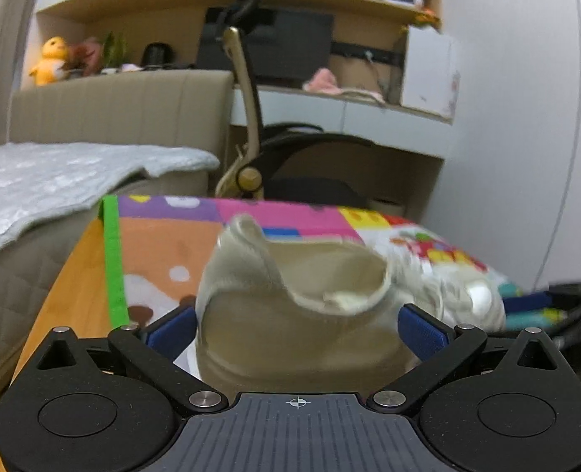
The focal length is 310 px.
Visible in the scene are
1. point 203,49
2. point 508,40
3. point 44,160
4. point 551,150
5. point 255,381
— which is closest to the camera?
point 255,381

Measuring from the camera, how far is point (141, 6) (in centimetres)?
128.4

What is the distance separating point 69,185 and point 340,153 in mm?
1276

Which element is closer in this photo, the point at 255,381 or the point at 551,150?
the point at 255,381

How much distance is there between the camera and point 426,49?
3.510ft

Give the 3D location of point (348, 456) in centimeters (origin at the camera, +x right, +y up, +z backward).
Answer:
(1.0, -4.0, -4.5)

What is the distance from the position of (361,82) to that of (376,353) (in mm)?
1670

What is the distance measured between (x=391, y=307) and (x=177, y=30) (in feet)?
6.231

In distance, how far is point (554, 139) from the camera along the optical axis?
0.484 meters

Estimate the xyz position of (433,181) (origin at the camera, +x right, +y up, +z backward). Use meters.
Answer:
(0.629, 0.241, -1.241)

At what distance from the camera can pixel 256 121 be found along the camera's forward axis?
2.095ft

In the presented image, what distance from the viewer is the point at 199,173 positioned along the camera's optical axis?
0.996 metres

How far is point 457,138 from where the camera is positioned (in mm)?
1022

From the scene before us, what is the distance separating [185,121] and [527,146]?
3.763 ft

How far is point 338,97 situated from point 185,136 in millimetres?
618

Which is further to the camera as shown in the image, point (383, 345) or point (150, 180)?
point (150, 180)

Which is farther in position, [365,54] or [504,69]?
[365,54]

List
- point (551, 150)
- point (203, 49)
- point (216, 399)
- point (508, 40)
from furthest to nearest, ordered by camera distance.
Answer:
point (203, 49), point (508, 40), point (551, 150), point (216, 399)

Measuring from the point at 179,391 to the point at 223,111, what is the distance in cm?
118.2

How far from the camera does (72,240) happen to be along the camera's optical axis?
434mm

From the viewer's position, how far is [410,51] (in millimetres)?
1100

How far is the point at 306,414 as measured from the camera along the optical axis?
0.186 feet

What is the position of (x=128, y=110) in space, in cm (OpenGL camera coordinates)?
(-67.6, 51.6, -108.4)
